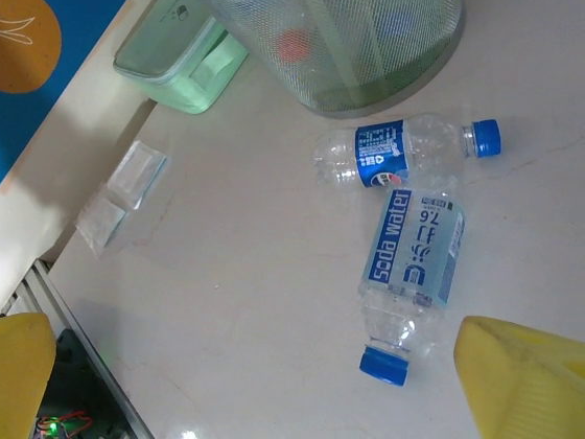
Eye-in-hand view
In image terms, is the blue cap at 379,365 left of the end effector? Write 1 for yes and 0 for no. 0
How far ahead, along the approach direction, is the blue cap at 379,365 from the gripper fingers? 135 millimetres
